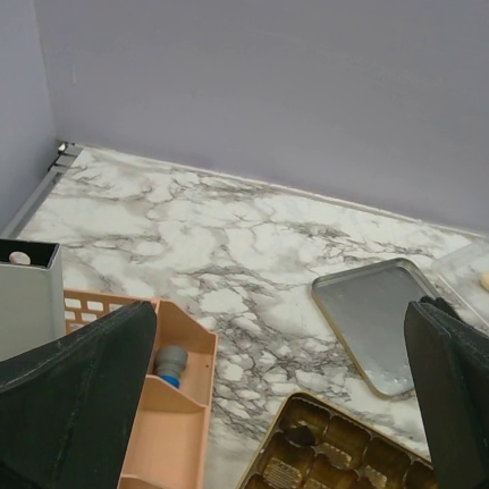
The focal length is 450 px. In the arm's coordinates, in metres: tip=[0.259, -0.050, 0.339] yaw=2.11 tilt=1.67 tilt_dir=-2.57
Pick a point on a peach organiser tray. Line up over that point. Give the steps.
Peach organiser tray: at (165, 433)
Where the gripper would land: below the image
Error right in the image ≈ -0.043 m
Error up in the image ≈ 0.085 m
Image right, in the arm's axes = (cos(yaw), sin(yaw)) = (cos(2.11), sin(2.11)) = (-0.513, 0.858)
Image up, in the arm's axes = (-sin(yaw), cos(yaw)) = (-0.858, -0.513)
Move = error right × image right + error up × image up = -0.043 × (-0.513, 0.858) + 0.085 × (-0.858, -0.513) = (-0.051, -0.080) m
New position = tip + move = (0.259, -0.050) + (-0.051, -0.080) = (0.208, -0.130) m
Length of the move = √((-0.051)² + (-0.080)²) = 0.095 m
Lined up before the move (within 0.02 m)? 0.095 ≥ 0.02, so no
